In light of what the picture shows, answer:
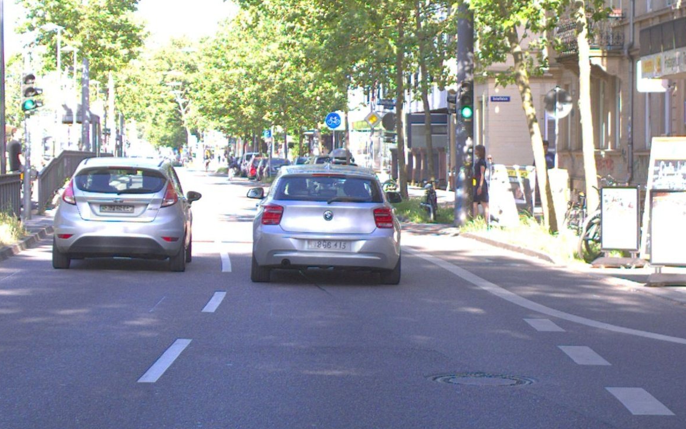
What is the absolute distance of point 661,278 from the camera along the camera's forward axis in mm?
26386

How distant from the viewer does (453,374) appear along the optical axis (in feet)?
47.7

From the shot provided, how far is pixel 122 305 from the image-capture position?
2012cm

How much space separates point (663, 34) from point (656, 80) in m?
4.30

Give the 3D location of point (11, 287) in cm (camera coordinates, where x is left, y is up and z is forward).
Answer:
(369, -80, 2240)

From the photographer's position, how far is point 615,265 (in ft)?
93.0

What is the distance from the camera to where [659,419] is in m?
12.0

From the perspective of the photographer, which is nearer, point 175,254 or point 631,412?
point 631,412

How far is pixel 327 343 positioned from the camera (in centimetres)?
1659

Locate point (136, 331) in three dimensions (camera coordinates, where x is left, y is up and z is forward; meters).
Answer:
(1.76, -0.98, 17.15)

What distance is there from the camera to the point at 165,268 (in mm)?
27149

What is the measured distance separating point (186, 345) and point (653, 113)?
122ft

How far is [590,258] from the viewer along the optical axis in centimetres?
3027

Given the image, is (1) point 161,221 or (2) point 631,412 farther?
(1) point 161,221

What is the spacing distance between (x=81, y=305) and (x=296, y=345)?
417 centimetres

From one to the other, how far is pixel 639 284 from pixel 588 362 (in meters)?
10.2

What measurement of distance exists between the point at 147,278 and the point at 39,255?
5.15m

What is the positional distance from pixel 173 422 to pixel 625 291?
44.3ft

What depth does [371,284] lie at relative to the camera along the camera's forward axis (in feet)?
80.0

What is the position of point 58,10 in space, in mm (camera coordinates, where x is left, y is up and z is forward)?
(10030, 7144, 70961)
